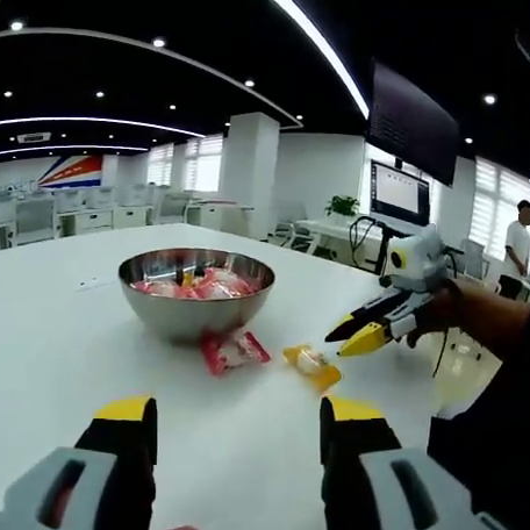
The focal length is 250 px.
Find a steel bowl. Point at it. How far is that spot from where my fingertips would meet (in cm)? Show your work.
Where the fingertips would meet: pixel (234, 378), depth ≈ 12.4 cm
Steel bowl: pixel (183, 320), depth ≈ 23.7 cm
Ahead = object depth - fingertip depth = 23.7 - 12.4 = 11.3 cm
Right of the fingertips ≈ -5.3 cm
Down from the fingertips ≈ -1.4 cm
Distance = sqrt(ahead^2 + right^2 + down^2) = sqrt(11.3^2 + (-5.3)^2 + (-1.4)^2) = 12.6 cm
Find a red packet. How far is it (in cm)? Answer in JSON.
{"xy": [233, 351], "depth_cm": 26.8}
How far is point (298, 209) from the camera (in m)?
3.082
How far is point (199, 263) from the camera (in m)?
0.384
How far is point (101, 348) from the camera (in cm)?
26.6
